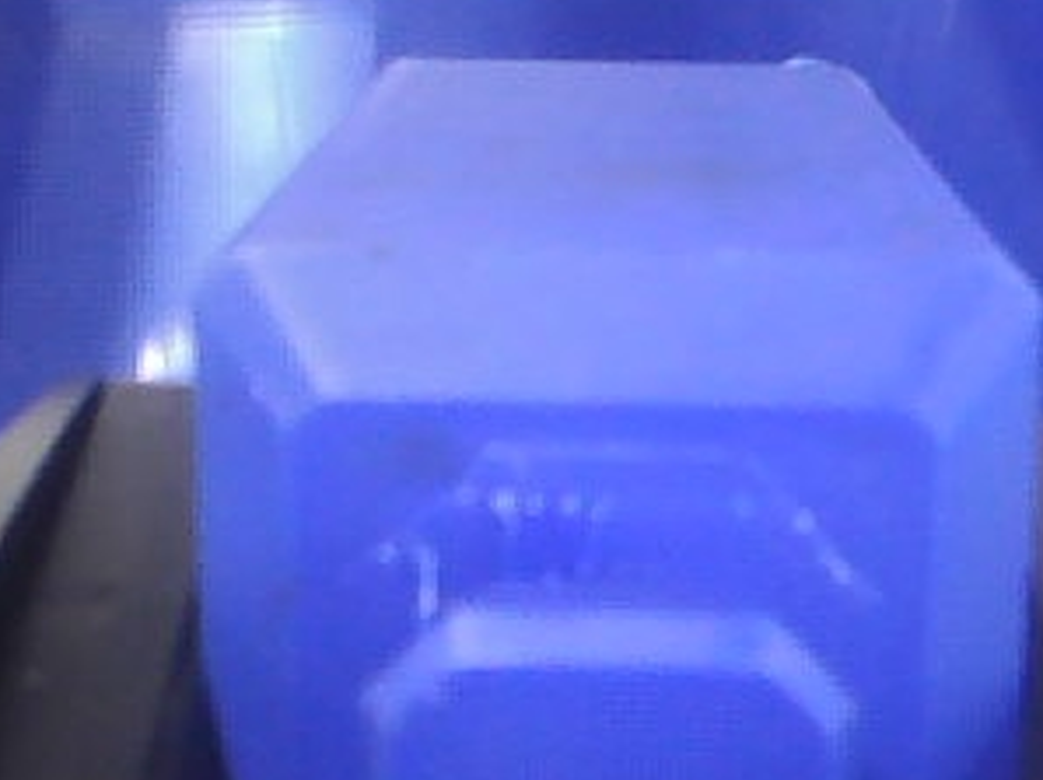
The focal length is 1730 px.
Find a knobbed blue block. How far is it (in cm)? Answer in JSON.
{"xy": [621, 376], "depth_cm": 8.1}
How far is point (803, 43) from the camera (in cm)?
53.9
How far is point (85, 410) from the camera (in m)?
0.112
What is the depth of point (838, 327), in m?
0.085
